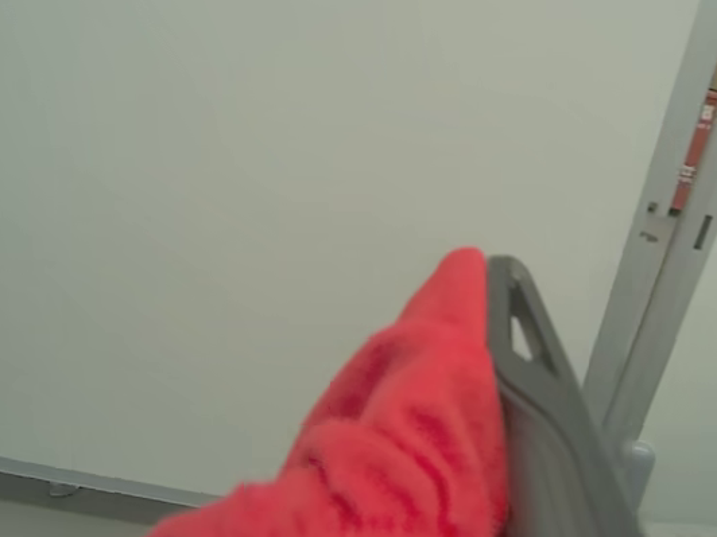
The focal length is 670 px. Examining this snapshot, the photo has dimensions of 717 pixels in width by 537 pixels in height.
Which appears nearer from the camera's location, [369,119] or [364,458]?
[364,458]

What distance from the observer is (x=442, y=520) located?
2.68 inches

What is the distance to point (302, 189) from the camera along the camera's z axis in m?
0.63

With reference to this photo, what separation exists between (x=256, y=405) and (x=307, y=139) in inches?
11.49

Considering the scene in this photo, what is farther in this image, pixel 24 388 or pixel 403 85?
pixel 24 388

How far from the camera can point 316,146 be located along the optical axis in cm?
61.2

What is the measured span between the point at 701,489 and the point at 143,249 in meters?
0.64

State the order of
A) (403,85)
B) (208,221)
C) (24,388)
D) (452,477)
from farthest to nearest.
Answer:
(24,388), (208,221), (403,85), (452,477)

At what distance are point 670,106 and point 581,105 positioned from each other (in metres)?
0.08

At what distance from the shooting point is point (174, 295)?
68.9cm

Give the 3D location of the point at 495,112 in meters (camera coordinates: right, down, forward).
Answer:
(0.123, -0.141, 0.579)

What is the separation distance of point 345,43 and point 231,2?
103 millimetres

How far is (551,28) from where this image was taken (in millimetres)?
545

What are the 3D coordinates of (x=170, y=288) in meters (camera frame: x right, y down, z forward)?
(-0.181, 0.019, 0.686)

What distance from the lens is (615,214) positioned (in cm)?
60.3

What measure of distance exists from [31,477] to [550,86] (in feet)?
2.29

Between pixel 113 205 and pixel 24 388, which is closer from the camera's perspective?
pixel 113 205

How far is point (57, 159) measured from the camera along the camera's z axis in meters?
0.65

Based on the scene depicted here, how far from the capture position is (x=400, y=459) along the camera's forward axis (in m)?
0.07

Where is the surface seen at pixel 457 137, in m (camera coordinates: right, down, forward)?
(0.091, -0.119, 0.594)

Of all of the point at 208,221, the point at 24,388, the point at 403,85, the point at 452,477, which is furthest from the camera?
the point at 24,388

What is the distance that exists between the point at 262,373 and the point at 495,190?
306 millimetres

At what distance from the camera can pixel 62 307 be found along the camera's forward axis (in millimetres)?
709
